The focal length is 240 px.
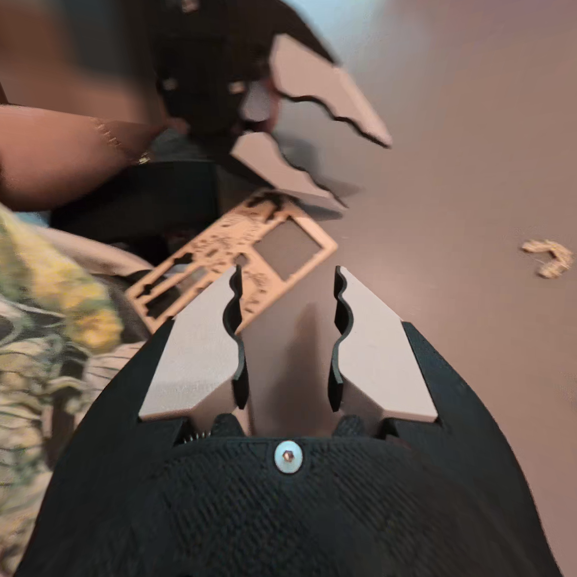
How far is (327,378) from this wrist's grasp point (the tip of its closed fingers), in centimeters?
9.3

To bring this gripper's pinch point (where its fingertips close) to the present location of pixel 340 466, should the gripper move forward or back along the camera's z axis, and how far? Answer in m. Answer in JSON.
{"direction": "back", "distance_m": 0.104}

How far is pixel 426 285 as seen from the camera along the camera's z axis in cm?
19.9

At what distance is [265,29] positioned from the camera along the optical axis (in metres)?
0.14

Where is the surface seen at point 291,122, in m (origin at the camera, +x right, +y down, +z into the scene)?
(0.003, -0.175, 0.256)

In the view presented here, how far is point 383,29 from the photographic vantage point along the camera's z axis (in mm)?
287

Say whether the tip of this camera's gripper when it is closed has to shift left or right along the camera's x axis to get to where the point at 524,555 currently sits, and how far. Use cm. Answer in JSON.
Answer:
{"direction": "right", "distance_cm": 4.0}

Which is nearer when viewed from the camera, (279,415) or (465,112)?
(279,415)

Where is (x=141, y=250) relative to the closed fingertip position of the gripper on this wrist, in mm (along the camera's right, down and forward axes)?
(-185, -33, 152)

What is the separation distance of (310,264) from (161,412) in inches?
6.53

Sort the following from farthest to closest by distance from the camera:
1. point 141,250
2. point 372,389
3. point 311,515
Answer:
point 141,250, point 372,389, point 311,515

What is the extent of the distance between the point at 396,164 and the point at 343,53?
163mm

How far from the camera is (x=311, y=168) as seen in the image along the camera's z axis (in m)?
0.24

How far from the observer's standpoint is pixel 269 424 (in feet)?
0.58

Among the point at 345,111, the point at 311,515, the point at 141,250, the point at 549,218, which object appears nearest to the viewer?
the point at 311,515

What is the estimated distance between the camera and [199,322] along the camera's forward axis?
0.293 feet

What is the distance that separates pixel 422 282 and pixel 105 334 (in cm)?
23.7

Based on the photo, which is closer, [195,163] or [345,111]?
[345,111]

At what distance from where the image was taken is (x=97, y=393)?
0.14 meters

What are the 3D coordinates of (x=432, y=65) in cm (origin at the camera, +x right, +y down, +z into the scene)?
(15.9, -24.5, 26.6)

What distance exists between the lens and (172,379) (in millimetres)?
69

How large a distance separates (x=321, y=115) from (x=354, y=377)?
28.0cm

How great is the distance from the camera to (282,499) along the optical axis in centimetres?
4.4

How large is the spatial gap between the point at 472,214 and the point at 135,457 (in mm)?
274

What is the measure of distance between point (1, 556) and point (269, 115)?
285 mm

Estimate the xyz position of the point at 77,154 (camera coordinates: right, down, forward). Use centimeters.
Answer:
(-20.0, -12.7, 22.9)

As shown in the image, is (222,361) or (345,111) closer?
(222,361)
